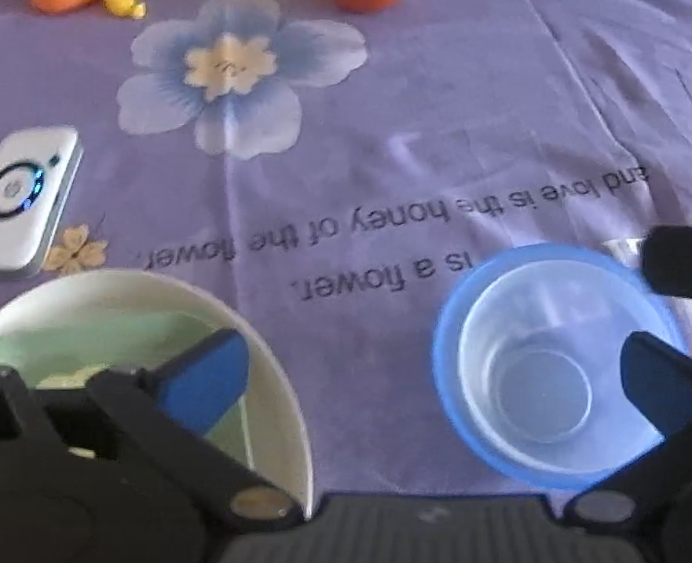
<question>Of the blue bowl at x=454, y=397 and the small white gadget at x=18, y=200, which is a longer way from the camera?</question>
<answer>The small white gadget</answer>
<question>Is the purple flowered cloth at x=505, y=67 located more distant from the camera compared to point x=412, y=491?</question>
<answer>Yes</answer>
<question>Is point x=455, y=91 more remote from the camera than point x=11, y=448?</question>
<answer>Yes</answer>
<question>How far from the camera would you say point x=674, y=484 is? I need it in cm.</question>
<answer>About 6.4 centimeters</answer>
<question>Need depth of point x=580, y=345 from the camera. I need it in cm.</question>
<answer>About 26.1 centimeters</answer>
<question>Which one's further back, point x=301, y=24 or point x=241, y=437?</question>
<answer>Point x=301, y=24</answer>
